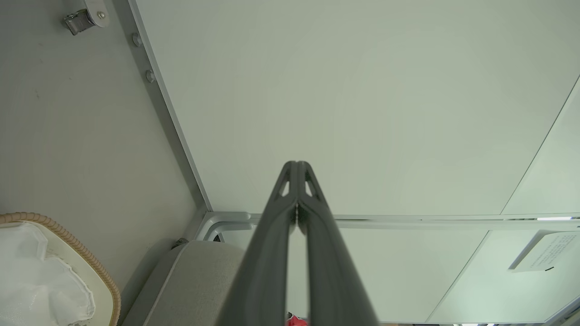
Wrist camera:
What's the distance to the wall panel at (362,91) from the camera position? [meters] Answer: 0.568 m
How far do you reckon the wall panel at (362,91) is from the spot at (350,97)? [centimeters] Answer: 3.2 cm
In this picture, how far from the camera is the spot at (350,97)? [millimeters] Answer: 581 mm
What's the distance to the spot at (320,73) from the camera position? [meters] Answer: 0.554 m
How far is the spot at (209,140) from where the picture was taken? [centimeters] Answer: 70.1 cm
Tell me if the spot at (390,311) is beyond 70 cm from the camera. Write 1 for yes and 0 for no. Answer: 1
